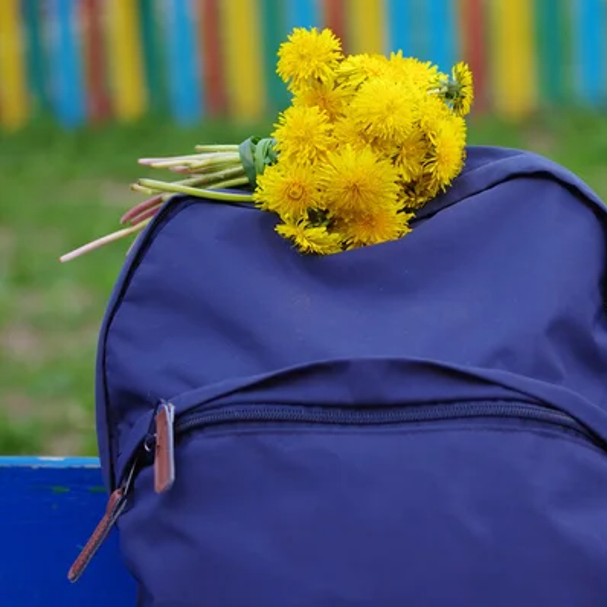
Find the distance between the bouquet of dandelions at (333, 148) and the camera. Measure in cm. Roughly is fine. Answer: The bouquet of dandelions at (333, 148) sits about 96 centimetres away.
What's the distance from my viewpoint to the yellow dandelion flower at (357, 182)? Measure in cm. Roughly is fine. Answer: Depth: 94 centimetres.
Checking: how far is point (345, 299) from my camera right now? Measure in cm. Roughly is fine. Answer: Depth: 93 centimetres.
From the camera, how far is the green stem at (195, 191)? Measure in cm. Roughly is fine. Answer: Roughly 96 centimetres from the viewpoint.
How far away does point (228, 206) sit from the point where this was shot? Measure in cm. Roughly is fine. Answer: Depth: 97 centimetres.
